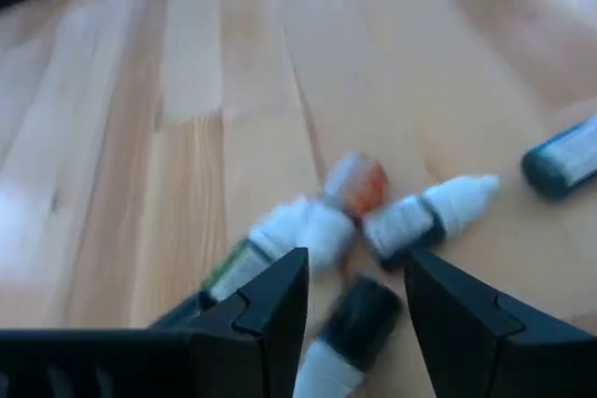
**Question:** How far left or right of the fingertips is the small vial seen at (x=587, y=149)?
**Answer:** 7.1 cm to the right

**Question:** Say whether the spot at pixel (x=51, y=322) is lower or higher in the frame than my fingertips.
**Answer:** Lower

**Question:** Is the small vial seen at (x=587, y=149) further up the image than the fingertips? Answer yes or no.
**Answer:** Yes

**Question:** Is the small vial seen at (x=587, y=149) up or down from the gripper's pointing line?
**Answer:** Up

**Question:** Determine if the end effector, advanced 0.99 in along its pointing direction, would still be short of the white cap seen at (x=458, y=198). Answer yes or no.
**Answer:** No

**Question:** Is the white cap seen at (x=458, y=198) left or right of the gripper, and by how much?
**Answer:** 3.2 cm to the right

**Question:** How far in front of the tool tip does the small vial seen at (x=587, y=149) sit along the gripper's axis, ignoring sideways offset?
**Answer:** 1.2 cm

